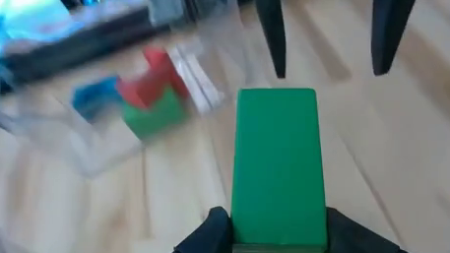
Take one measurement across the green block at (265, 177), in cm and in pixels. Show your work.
Real size: about 3.0 cm
Opposite edges: (233, 177), (323, 177)
Apparent size = 323 - 233 = 90 px
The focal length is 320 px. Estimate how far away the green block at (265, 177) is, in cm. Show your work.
Depth = focal length * real size / apparent size = 320 * 3.0 / 90 = 10.7 cm
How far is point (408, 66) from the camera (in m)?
0.332
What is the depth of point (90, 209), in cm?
33.2
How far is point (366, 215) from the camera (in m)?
0.259
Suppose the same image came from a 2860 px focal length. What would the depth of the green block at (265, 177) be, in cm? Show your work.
Depth = focal length * real size / apparent size = 2860 * 3.0 / 90 = 95.3 cm
